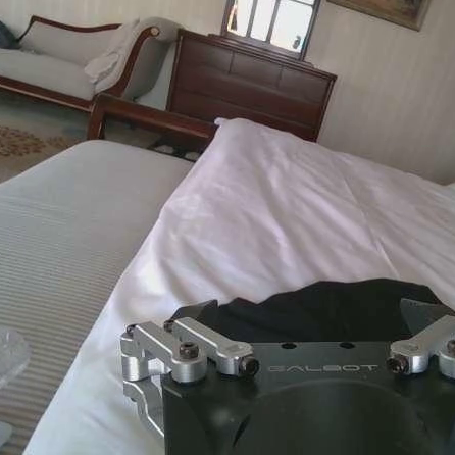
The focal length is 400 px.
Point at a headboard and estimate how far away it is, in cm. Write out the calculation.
Location: (223, 78)
Endpoints: (173, 68), (325, 109)
Span in the image = sqrt((325 - 173)^2 + (109 - 68)^2) = 157 px
Real span: about 113.6 cm
Depth = focal length * real span / span in the image = 400 * 113.6 / 157 = 289.4 cm
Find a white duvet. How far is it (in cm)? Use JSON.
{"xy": [273, 214], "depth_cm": 78.8}
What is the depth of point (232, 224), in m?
0.696
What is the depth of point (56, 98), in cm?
266.7
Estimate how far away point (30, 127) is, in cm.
261.6
